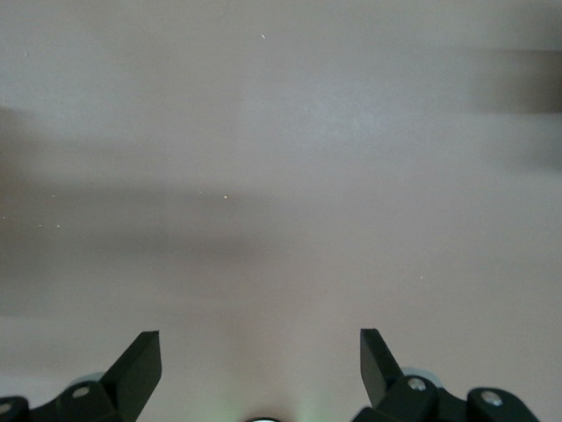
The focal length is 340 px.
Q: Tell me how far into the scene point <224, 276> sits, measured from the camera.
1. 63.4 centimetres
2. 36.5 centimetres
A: 1. 63.4 centimetres
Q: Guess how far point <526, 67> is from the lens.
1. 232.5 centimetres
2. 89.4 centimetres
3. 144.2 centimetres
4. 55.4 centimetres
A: 4. 55.4 centimetres
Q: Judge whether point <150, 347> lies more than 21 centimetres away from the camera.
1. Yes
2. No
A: 2. No
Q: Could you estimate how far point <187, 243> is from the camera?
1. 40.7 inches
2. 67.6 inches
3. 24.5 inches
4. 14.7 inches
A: 3. 24.5 inches
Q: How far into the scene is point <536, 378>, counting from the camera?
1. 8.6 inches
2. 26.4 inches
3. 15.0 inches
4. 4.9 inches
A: 2. 26.4 inches
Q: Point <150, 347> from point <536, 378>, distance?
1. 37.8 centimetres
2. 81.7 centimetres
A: 2. 81.7 centimetres
